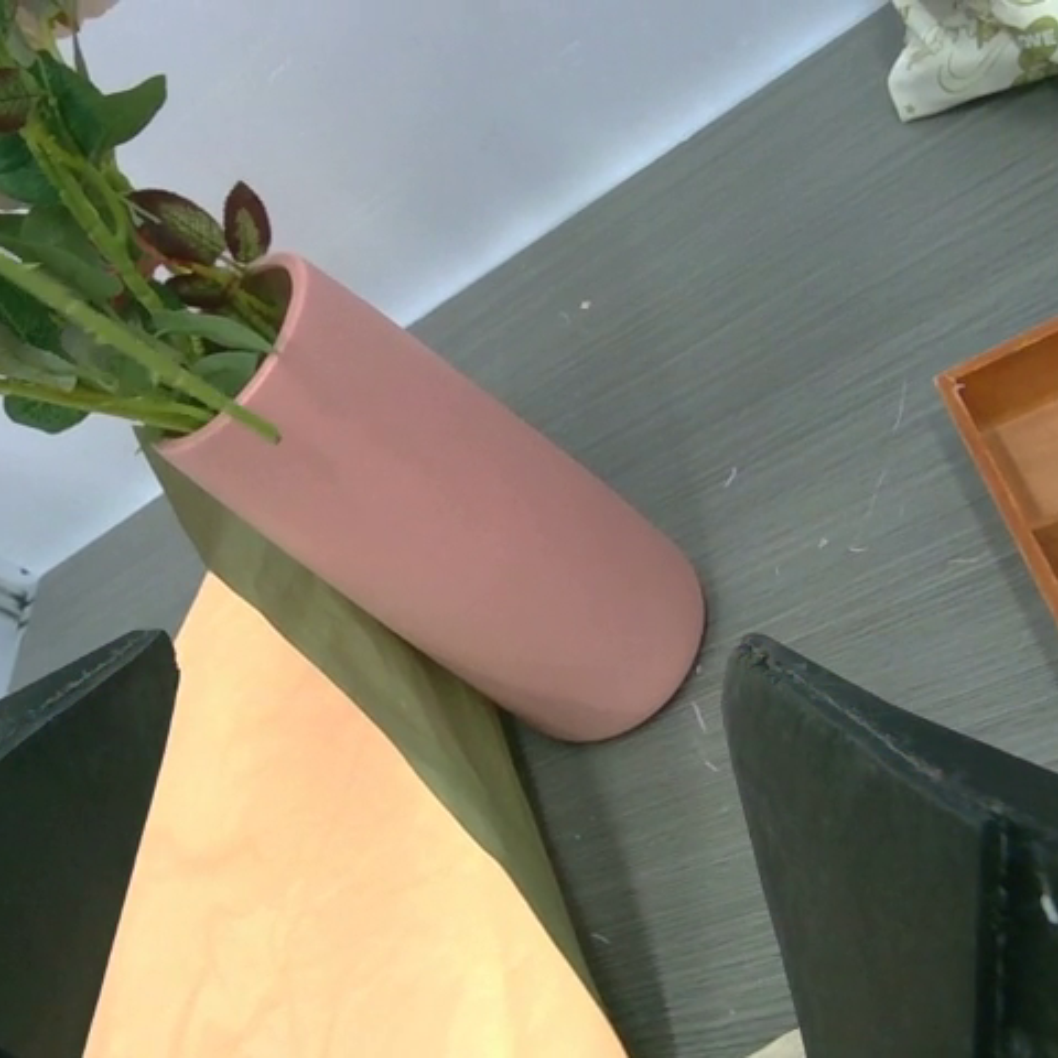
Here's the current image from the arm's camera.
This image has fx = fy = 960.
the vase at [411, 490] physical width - 10.2 centimeters
